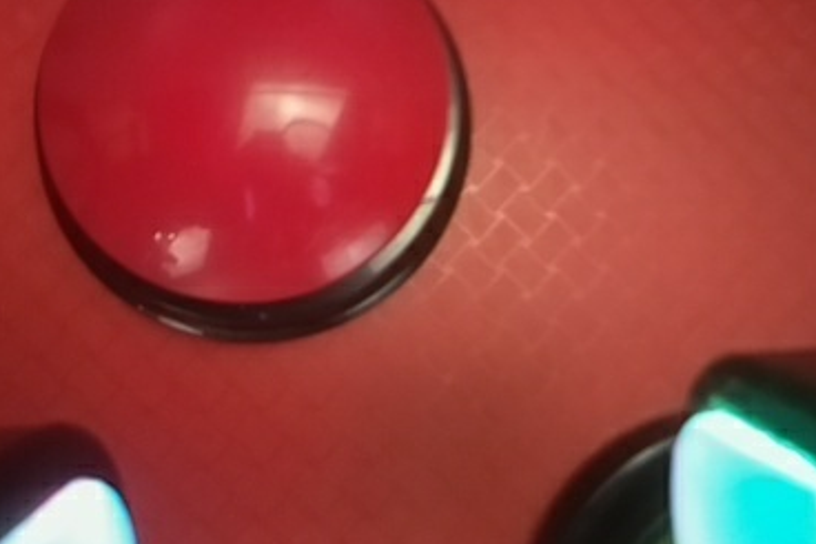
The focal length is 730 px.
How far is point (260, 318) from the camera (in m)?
0.137
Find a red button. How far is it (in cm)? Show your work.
Pixel: (256, 129)
Edge pixels: (38, 119), (466, 119)
Span in pixels = 466 - 38 = 428 px
True span ~ 7.5 cm
Distance from the camera = focal length * true span / span in pixels = 730 * 7.5 / 428 = 12.8 cm
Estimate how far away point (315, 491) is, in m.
0.153
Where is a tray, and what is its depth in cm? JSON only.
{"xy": [728, 54], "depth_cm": 17.0}
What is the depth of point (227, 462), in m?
0.151
